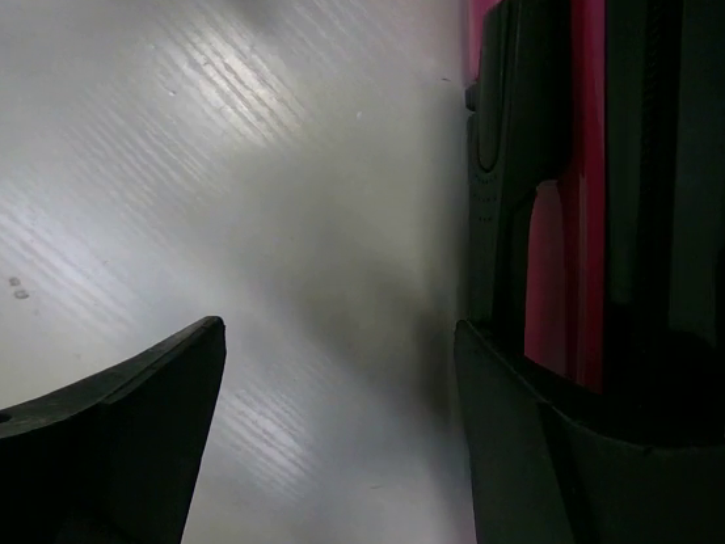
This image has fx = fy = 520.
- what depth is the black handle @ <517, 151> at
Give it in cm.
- Roughly 12.7 cm
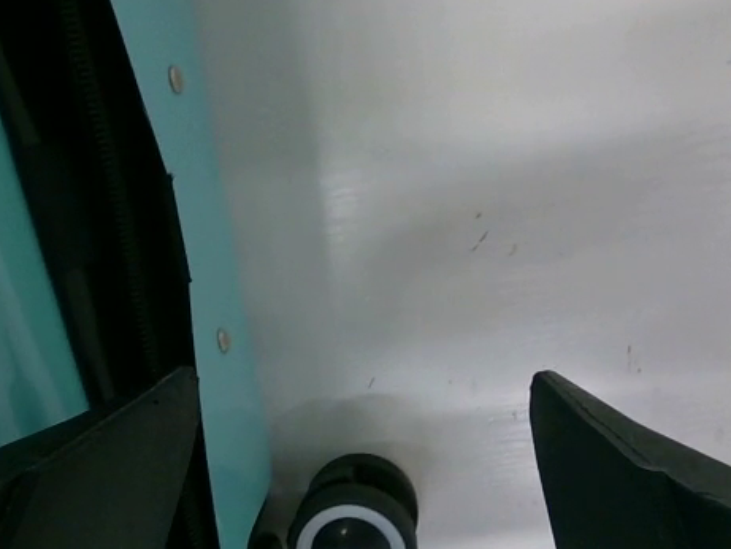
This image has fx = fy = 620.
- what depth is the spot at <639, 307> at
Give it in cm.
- Roughly 26.8 cm
